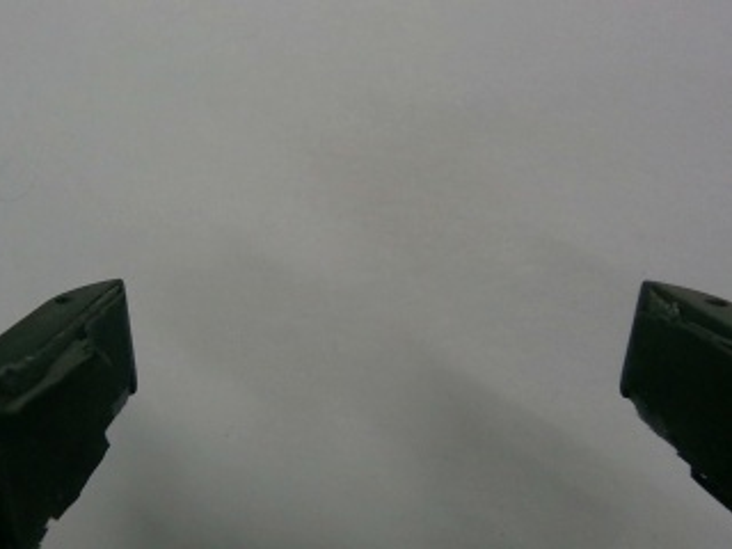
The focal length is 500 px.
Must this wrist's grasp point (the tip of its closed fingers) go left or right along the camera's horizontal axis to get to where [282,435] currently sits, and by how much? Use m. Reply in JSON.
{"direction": "left", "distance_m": 0.024}

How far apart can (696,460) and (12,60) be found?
269 mm

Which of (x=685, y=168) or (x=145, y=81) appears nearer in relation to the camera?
(x=685, y=168)

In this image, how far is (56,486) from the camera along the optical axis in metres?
0.064

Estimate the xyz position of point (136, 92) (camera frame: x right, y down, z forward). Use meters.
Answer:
(-0.093, -0.074, 0.194)

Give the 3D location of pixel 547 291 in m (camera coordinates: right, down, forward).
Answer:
(0.055, 0.005, 0.155)

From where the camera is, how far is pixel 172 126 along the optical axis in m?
0.186

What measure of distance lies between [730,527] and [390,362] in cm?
9.4

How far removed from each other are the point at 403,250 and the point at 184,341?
0.249 ft

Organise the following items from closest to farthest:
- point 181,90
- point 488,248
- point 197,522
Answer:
1. point 197,522
2. point 488,248
3. point 181,90

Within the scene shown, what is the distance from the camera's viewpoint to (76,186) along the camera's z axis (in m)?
0.178

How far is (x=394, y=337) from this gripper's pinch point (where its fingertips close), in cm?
4.2

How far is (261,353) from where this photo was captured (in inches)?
5.97

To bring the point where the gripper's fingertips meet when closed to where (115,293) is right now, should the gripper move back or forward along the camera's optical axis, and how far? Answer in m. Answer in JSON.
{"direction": "back", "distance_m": 0.031}

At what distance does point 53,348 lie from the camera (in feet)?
0.212

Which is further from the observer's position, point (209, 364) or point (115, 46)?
point (115, 46)

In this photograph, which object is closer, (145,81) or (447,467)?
(447,467)

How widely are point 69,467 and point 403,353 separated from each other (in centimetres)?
9.8

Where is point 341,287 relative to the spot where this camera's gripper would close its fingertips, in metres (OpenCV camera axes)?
(-0.008, -0.002, 0.046)

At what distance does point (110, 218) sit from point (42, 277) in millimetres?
31

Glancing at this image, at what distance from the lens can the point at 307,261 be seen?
0.162 m

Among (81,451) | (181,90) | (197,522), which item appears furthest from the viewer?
(181,90)

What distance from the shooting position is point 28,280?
0.164 m

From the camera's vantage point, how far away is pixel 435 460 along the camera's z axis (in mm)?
139

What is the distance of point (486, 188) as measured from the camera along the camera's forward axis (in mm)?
170

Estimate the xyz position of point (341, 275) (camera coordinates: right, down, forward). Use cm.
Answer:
(-0.8, 0.0, 16.0)

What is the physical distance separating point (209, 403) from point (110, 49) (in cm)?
16.0
